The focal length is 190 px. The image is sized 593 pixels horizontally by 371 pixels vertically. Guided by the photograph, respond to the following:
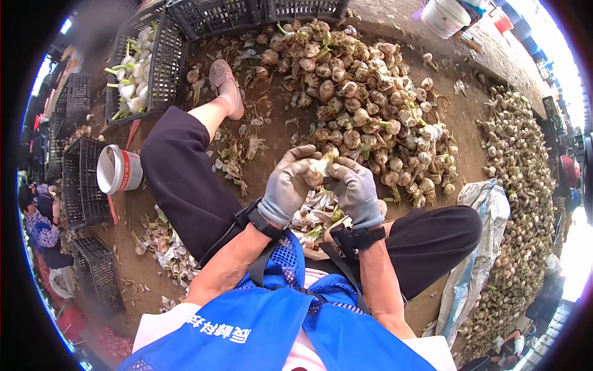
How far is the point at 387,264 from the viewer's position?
0.985 ft

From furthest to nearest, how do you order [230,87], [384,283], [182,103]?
[182,103] > [230,87] > [384,283]

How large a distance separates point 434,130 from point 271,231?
0.614m

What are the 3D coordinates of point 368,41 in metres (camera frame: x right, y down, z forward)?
(0.256, -0.610, 0.632)

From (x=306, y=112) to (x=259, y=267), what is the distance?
53.1cm

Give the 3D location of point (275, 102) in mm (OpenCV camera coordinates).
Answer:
(-121, -283, 627)

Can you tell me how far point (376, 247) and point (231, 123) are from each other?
24.35 inches

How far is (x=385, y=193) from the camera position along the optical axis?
65.6 centimetres

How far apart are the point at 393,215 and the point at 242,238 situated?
55.2cm

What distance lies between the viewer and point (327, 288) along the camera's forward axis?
11.69 inches

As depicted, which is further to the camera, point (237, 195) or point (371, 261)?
point (237, 195)

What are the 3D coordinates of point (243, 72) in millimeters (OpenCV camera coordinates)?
(-243, -403, 584)

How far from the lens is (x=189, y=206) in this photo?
271 millimetres

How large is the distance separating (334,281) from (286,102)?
0.571 m

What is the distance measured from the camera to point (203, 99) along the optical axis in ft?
1.970

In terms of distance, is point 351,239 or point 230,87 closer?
point 351,239

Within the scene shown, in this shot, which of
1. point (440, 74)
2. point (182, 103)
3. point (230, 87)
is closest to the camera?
point (230, 87)

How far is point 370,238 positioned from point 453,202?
2.123 feet

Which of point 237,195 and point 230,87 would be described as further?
point 237,195

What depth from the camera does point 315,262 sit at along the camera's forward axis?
417 millimetres

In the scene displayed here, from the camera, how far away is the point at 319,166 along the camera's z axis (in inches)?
13.42

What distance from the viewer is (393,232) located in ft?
1.370

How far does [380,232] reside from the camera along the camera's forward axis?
1.021 ft
